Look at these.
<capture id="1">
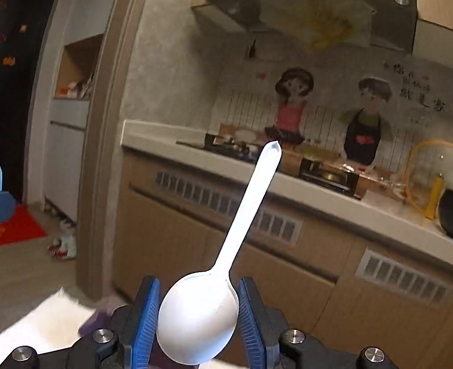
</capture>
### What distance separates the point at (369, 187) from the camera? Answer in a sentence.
Along the camera's viewing axis, the point at (369, 187) is 114 cm out.

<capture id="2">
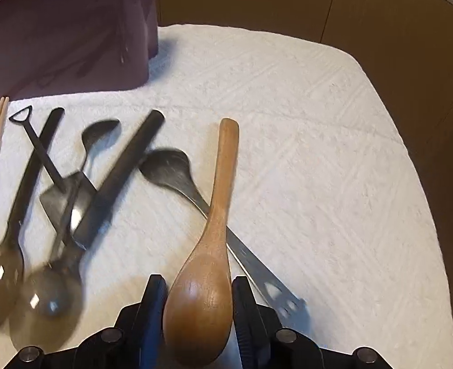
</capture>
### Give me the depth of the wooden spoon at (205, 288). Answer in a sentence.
The wooden spoon at (205, 288) is at a depth of 11 cm.

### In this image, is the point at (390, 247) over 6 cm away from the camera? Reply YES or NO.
YES.

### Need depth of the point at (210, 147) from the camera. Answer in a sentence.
The distance between the lens and the point at (210, 147) is 17 cm.

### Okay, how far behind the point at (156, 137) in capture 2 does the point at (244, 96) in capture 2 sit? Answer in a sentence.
The distance from the camera to the point at (244, 96) in capture 2 exceeds that to the point at (156, 137) in capture 2 by 4 cm.

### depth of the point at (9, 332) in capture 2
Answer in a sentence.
The scene depth at the point at (9, 332) in capture 2 is 9 cm.

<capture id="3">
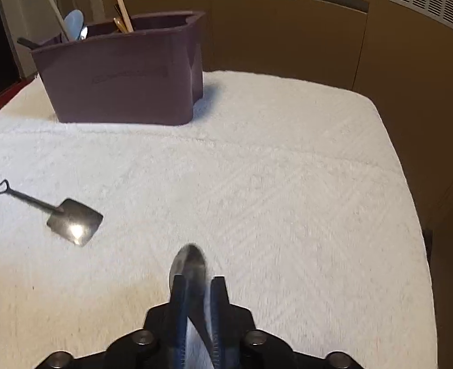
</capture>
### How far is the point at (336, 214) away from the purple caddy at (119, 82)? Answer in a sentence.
The distance of the point at (336, 214) from the purple caddy at (119, 82) is about 23 cm.

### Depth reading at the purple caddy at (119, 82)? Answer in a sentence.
The distance between the lens and the purple caddy at (119, 82) is 25 cm.

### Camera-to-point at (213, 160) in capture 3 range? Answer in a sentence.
The distance between the lens and the point at (213, 160) in capture 3 is 24 cm.

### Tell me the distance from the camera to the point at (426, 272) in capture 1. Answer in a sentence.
The distance between the lens and the point at (426, 272) in capture 1 is 55 cm.

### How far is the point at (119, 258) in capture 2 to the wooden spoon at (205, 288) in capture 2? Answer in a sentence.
The distance from the point at (119, 258) in capture 2 to the wooden spoon at (205, 288) in capture 2 is 5 cm.

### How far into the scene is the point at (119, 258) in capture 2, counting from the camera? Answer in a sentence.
The point at (119, 258) in capture 2 has a depth from the camera of 13 cm.

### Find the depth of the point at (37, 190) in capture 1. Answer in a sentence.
The image puts the point at (37, 190) in capture 1 at a depth of 201 cm.

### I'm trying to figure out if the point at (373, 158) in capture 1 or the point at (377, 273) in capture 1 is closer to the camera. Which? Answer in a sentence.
Depth-wise, of the point at (373, 158) in capture 1 and the point at (377, 273) in capture 1, the nearer is the point at (377, 273) in capture 1.

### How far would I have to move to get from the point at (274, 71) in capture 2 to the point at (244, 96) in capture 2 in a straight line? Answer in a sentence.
From the point at (274, 71) in capture 2 to the point at (244, 96) in capture 2 it is 6 cm.

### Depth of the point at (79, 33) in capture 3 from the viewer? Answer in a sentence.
The point at (79, 33) in capture 3 lies at roughly 26 cm from the camera.

